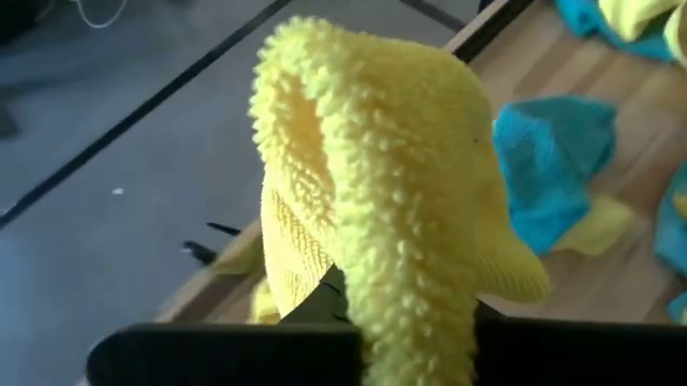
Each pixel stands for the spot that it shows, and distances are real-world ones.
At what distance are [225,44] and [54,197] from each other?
1059 millimetres

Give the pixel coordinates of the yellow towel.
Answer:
[375,267]

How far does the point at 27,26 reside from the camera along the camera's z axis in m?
1.958

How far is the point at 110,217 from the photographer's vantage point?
56.78 inches

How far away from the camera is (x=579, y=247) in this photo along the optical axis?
34.5cm

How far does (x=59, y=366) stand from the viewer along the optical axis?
1235 millimetres

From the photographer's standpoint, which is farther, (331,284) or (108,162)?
(108,162)

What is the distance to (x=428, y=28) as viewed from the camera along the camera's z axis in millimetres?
1638

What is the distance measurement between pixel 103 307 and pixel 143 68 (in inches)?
46.23

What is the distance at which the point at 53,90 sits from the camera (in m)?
1.768

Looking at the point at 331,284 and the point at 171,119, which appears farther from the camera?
the point at 171,119

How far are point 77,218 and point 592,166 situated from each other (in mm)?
1784

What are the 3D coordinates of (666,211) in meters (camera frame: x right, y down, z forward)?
(0.331, 0.016, 0.356)

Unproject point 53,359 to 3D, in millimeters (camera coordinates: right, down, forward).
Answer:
(-1061, 594, 1247)

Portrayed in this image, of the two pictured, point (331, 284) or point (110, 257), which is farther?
point (110, 257)

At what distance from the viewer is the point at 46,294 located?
1347 mm

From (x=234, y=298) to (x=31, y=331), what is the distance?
145.1cm

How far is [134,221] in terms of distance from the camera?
142.1 centimetres
